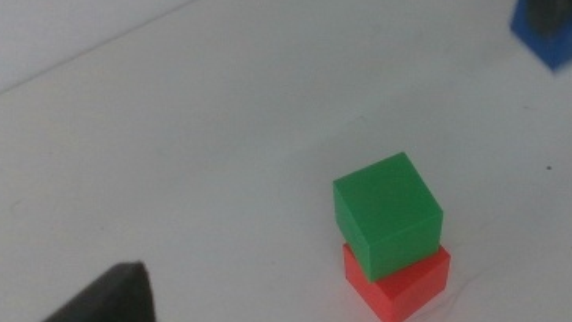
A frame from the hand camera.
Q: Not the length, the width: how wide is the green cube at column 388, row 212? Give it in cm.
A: It measures about 6.0 cm.
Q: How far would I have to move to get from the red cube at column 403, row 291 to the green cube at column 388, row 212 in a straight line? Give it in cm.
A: Somewhere around 6.3 cm.
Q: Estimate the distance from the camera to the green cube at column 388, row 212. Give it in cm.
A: The camera is 41.1 cm from the green cube at column 388, row 212.
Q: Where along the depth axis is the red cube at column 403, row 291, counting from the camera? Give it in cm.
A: Looks like 44.4 cm.
